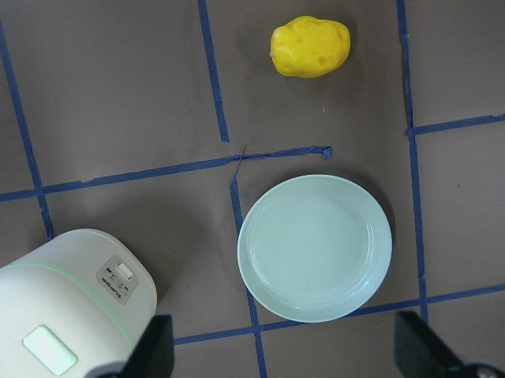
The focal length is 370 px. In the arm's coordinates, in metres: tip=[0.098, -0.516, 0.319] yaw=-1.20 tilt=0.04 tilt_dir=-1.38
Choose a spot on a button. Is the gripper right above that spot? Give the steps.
Button: pixel (121, 267)
Spot straight below the gripper: (254, 206)
Error right in the picture ≈ -0.153 m
Error up in the picture ≈ -0.056 m
Picture right, in the arm's axes = (cos(yaw), sin(yaw)) = (cos(-1.20), sin(-1.20)) = (0.362, -0.932)
Picture up, in the arm's axes = (-sin(yaw), cos(yaw)) = (0.932, 0.362)
Move = error right * picture right + error up * picture up = -0.153 * (0.362, -0.932) + (-0.056) * (0.932, 0.362) = (-0.108, 0.122) m
Goal = tip + move = (0.098, -0.516) + (-0.108, 0.122) = (-0.010, -0.394) m
Distance to move = sqrt((-0.108)^2 + 0.122^2) = 0.163 m
Lined up (within 0.02 m)? 0.163 >= 0.02, so no
